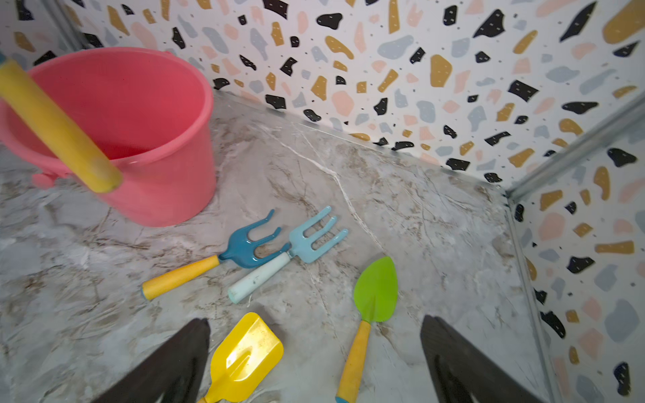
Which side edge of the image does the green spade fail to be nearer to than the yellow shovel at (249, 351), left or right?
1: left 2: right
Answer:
1: left
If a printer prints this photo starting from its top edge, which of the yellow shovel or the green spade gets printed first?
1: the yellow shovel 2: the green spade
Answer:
2: the green spade
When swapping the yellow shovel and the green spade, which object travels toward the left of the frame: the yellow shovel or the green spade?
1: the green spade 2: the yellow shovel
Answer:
1: the green spade
